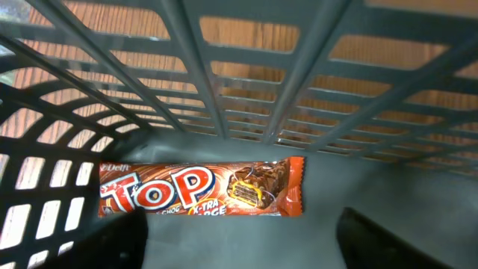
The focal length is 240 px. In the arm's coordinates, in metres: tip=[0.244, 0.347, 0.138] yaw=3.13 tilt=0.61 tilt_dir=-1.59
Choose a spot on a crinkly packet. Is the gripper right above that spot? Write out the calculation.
Crinkly packet: pixel (251, 187)
Where the gripper would land: (238, 195)
Offset right in the image ≈ 0.010 m
Offset up in the image ≈ 0.006 m
Image right, in the arm's axes = (cos(yaw), sin(yaw)) = (cos(3.13), sin(3.13)) = (-1.000, 0.012)
Image up, in the arm's axes = (-sin(yaw), cos(yaw)) = (-0.012, -1.000)
Move = offset right × image right + offset up × image up = 0.010 × (-1.000, 0.012) + 0.006 × (-0.012, -1.000) = (-0.010, -0.006) m
New position = tip + move = (0.244, 0.347) + (-0.010, -0.006) = (0.234, 0.341) m
Distance to move = √((-0.010)² + (-0.006)²) = 0.012 m
Lined up (within 0.02 m)? 0.012 < 0.02, so yes
